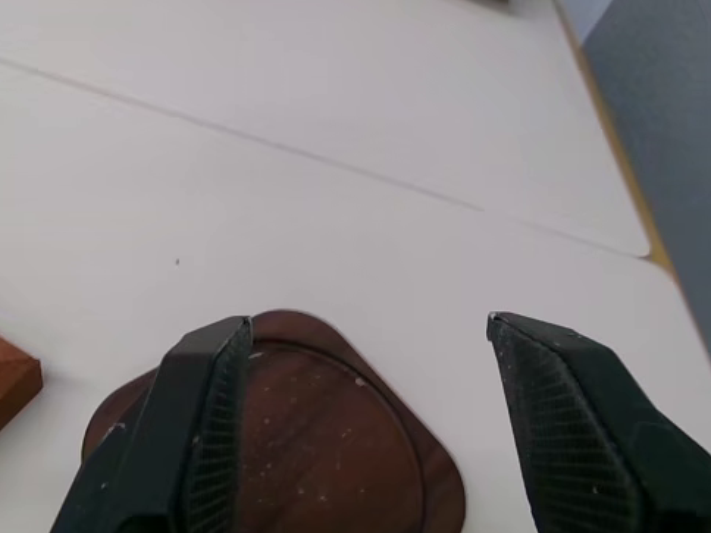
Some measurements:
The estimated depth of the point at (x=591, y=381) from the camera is 7.4 cm.
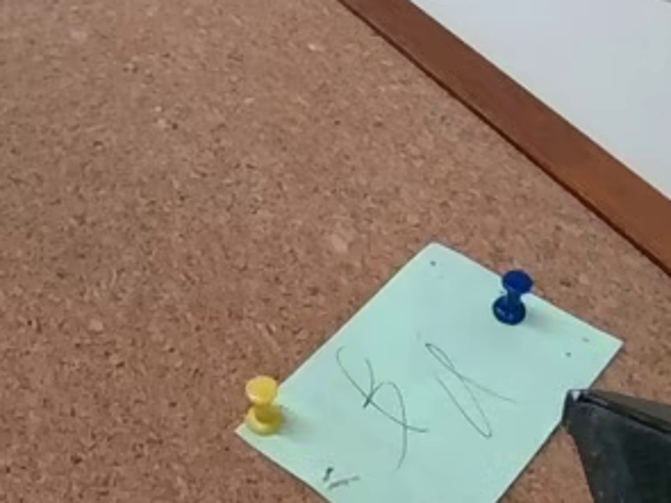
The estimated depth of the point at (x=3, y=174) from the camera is 23.3 cm.
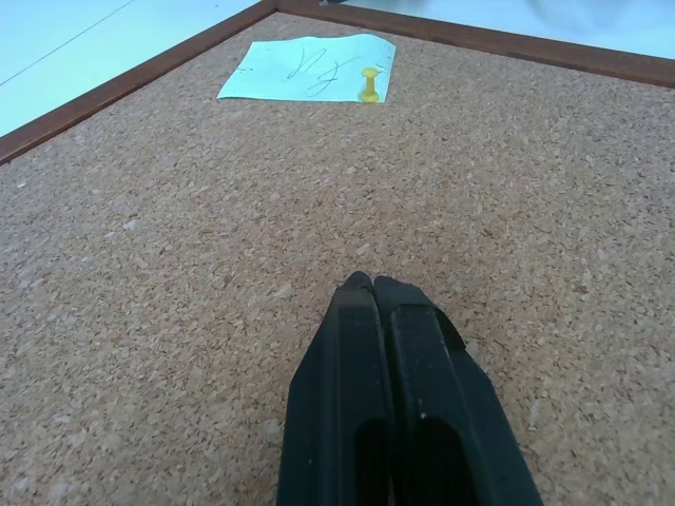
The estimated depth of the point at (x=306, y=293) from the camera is 10.9 cm.
